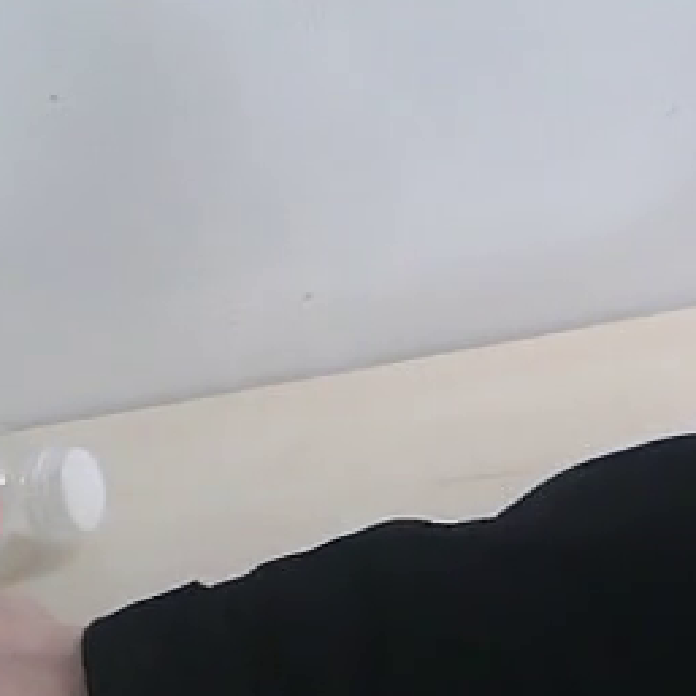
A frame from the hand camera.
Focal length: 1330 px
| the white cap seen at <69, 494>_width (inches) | 1.2 |
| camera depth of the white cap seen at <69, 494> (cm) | 55.8 |
